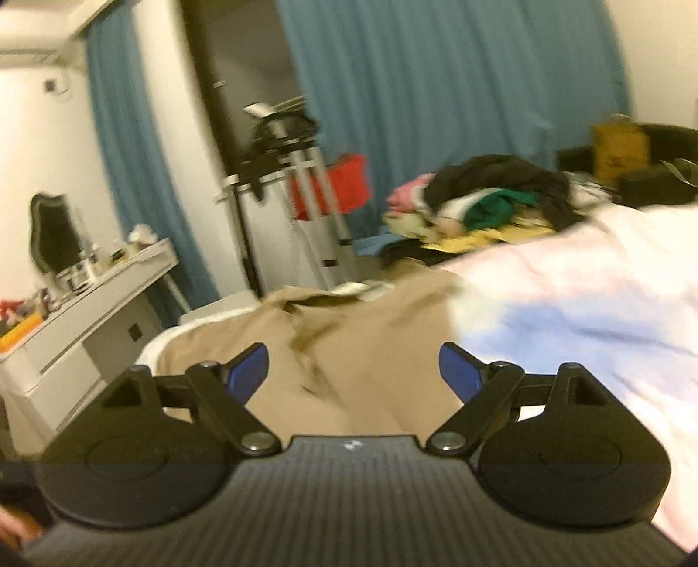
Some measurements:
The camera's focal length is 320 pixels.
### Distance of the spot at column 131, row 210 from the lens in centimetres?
161.5

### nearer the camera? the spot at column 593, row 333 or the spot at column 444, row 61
spot at column 593, row 333

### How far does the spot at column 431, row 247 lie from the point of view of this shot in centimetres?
112.0

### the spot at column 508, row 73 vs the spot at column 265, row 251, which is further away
spot at column 265, row 251

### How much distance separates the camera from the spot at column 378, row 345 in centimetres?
39.3

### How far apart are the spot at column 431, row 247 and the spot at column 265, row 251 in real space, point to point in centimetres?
101.2

